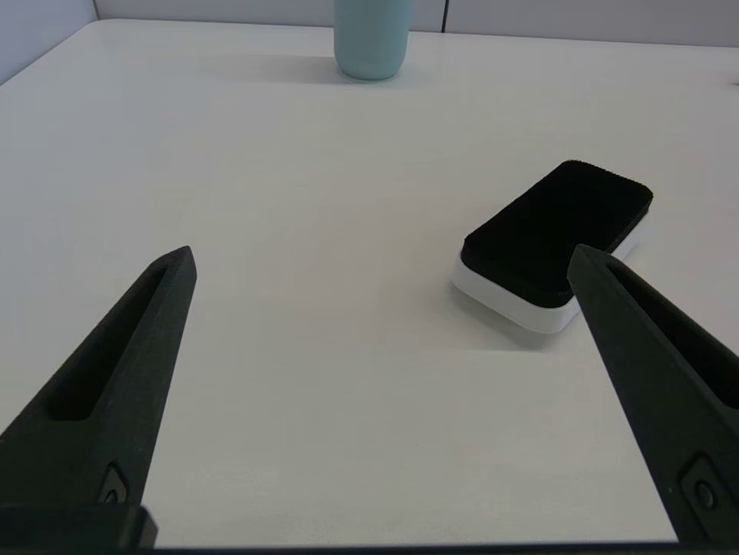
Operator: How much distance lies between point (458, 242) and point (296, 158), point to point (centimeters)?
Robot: Around 14.0 cm, point to point.
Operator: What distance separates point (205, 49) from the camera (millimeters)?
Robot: 532 mm from the camera.
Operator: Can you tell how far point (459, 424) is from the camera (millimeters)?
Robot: Maybe 203 mm.
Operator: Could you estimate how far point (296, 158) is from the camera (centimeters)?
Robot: Depth: 35.9 cm.
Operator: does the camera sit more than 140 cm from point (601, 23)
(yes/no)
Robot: no
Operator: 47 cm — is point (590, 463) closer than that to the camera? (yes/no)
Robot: yes
